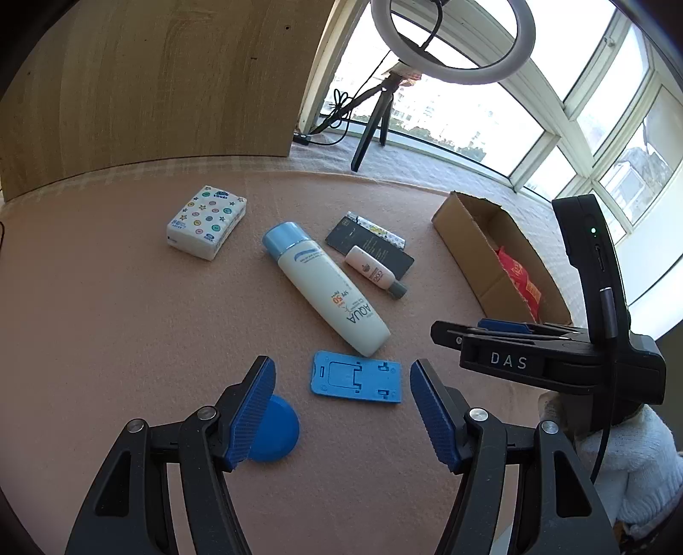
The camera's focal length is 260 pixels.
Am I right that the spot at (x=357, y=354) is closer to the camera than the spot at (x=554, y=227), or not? yes
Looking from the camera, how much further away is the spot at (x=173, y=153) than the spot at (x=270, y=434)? 125mm
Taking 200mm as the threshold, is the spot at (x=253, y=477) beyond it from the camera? no
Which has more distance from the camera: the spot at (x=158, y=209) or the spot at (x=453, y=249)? the spot at (x=453, y=249)
